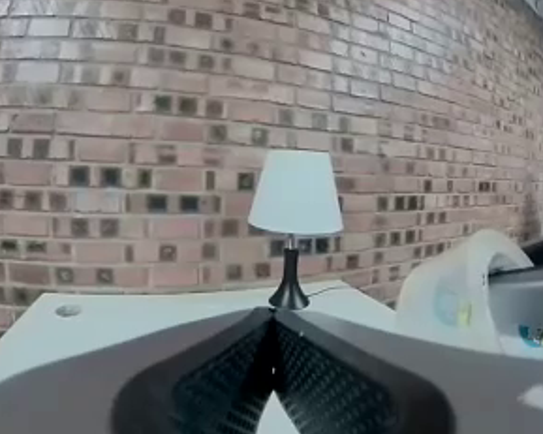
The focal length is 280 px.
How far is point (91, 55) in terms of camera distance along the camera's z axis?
53.2 cm

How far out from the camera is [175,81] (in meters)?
0.614

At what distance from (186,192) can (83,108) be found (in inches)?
12.56

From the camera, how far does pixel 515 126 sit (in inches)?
46.29

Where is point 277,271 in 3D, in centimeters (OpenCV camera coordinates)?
(1.5, 14.9, 77.5)

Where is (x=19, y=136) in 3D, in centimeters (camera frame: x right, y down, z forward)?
(-58.4, -16.5, 50.5)

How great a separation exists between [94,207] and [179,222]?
0.662 ft

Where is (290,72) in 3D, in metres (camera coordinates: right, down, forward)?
(0.053, -0.397, 0.711)

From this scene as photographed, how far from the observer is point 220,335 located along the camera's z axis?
0.093 m

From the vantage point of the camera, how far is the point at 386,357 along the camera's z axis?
0.068 m

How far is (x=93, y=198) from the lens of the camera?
589mm

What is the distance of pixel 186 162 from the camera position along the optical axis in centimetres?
65.4

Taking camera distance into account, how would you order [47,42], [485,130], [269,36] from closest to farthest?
1. [47,42]
2. [269,36]
3. [485,130]

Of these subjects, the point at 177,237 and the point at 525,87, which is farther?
the point at 525,87

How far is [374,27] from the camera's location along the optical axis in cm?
79.2

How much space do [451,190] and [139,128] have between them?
1.097 metres

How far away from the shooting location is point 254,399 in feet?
0.322

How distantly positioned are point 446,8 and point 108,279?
1592 millimetres

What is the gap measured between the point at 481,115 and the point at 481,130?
0.231 ft

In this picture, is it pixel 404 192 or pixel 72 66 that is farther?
pixel 404 192

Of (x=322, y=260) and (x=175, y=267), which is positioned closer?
(x=175, y=267)

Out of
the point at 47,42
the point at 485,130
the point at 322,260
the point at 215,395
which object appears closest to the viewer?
the point at 215,395

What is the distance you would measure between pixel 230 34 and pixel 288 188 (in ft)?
1.468
